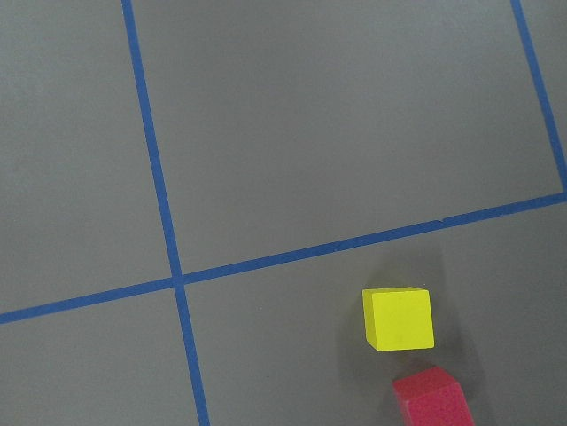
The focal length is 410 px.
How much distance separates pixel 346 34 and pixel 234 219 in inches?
8.92

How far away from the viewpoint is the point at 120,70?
1.416ft

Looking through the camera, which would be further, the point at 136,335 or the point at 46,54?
the point at 46,54

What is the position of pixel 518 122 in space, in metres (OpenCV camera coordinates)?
(0.241, -0.095, 0.420)

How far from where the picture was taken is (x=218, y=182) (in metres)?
0.420

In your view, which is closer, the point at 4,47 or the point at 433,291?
the point at 433,291

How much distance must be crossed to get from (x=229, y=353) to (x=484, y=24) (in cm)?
42.8

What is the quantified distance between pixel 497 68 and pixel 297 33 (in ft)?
0.693

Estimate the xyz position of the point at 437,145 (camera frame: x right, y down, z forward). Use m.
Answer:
(0.157, -0.070, 0.419)

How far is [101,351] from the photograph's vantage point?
1.335 ft

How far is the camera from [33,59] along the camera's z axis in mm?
434

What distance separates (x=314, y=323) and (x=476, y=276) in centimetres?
16.6

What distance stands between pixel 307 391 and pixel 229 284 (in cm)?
12.9

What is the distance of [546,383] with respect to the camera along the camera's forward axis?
0.397 meters

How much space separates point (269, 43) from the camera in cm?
43.1

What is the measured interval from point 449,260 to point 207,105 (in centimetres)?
29.2

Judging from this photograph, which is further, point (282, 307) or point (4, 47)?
point (4, 47)

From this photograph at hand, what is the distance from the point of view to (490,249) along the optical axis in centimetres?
40.9

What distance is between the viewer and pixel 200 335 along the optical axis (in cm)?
40.7

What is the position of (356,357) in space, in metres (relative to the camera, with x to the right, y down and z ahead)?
(0.071, 0.139, 0.402)

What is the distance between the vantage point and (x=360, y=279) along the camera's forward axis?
409 mm
